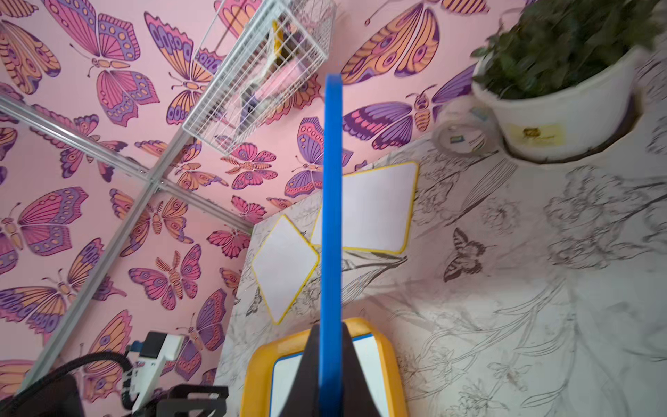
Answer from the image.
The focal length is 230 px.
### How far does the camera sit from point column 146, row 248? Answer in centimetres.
75.0 cm

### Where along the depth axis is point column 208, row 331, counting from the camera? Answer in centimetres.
80.8 cm

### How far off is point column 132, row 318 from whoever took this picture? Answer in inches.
26.6 in

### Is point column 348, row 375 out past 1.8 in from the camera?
Yes

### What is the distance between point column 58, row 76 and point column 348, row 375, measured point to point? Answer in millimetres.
875 mm

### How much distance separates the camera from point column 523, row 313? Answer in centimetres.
30.8 cm

